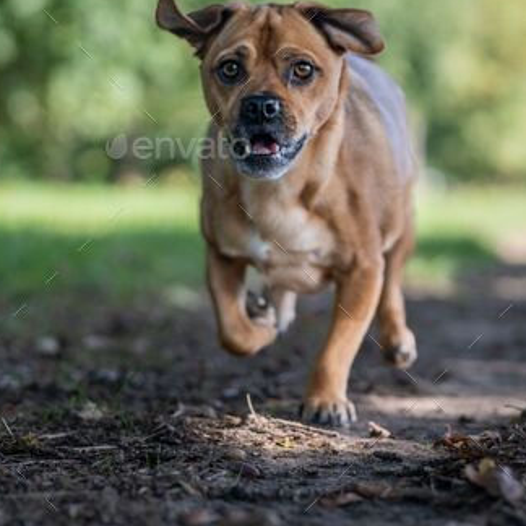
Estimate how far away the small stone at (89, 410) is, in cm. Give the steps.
Edge pixels: (76, 411), (105, 411)
Actual span ≈ 10.2 cm
Span in the image = 105 - 76 = 29 px
Focal length ≈ 1150 px
Distance from the camera = focal length × actual span / span in the image = 1150 × 10.2 / 29 = 404.5 cm
